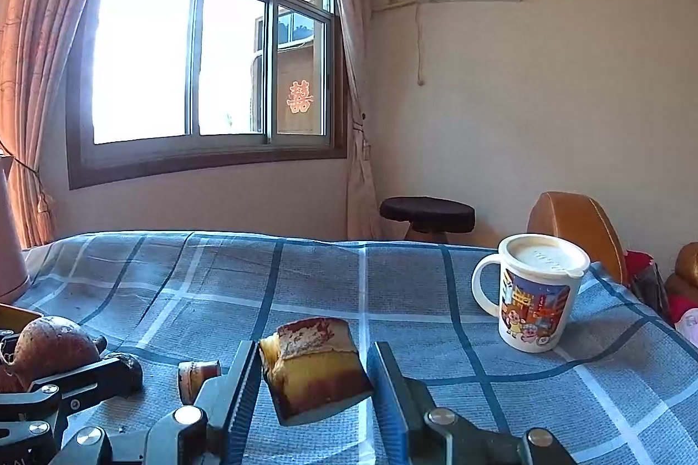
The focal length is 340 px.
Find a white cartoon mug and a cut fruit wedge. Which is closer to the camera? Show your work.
White cartoon mug: at (533, 294), depth: about 25.7 cm
Cut fruit wedge: at (315, 371), depth: about 9.7 cm
Comparison: 9.7 < 25.7
Answer: cut fruit wedge
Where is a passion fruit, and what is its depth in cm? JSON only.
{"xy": [53, 349], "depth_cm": 11.8}
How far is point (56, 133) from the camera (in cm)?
87.5
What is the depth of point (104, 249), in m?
0.44
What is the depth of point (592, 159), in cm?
155.5
